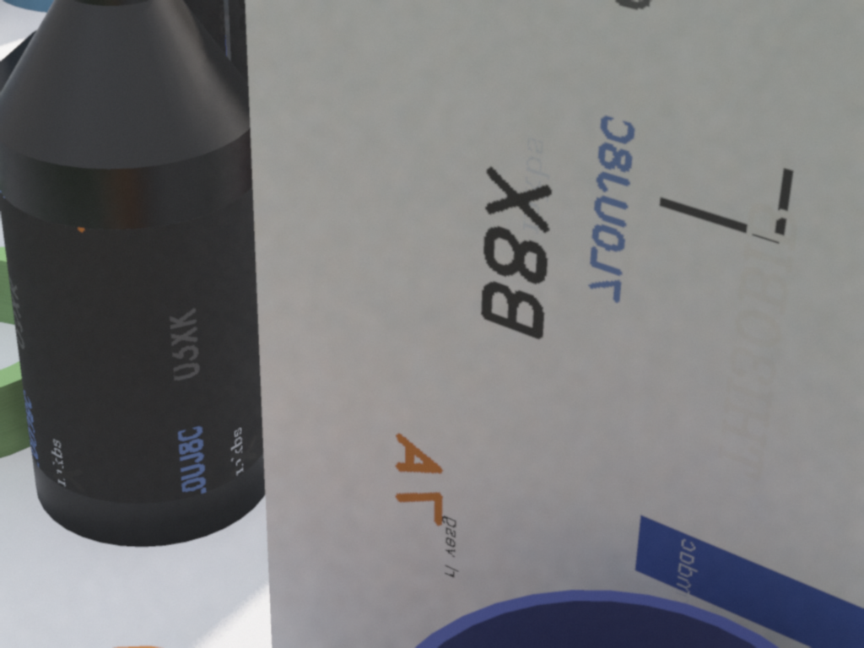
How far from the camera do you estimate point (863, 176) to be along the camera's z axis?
0.880 feet

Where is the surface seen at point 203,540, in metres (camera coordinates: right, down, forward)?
(-0.063, 0.059, 0.470)

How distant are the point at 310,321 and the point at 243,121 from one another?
88mm

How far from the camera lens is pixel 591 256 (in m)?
0.307

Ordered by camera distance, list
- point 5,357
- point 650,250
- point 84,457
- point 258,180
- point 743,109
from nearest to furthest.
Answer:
point 743,109, point 650,250, point 258,180, point 84,457, point 5,357

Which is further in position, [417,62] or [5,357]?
[5,357]

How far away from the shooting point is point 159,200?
414 mm

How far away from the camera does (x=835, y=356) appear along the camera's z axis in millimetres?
286

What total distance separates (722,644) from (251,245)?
0.188 m

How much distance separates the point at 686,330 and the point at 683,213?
0.022m

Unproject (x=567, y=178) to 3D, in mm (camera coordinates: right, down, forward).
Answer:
(24, -26, 303)

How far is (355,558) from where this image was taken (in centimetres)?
38.3

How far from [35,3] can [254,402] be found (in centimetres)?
39.8

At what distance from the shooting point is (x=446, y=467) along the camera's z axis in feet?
1.157

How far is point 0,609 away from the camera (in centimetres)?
44.5

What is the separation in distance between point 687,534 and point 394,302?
0.240 feet

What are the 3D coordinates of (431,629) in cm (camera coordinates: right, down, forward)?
(0.0, 6.7, 37.8)

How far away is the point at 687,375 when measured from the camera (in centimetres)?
30.6

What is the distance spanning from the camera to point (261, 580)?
1.498 ft

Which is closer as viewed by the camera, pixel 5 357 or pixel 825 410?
pixel 825 410

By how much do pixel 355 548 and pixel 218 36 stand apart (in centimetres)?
33.8

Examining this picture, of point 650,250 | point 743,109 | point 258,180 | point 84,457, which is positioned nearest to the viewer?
point 743,109
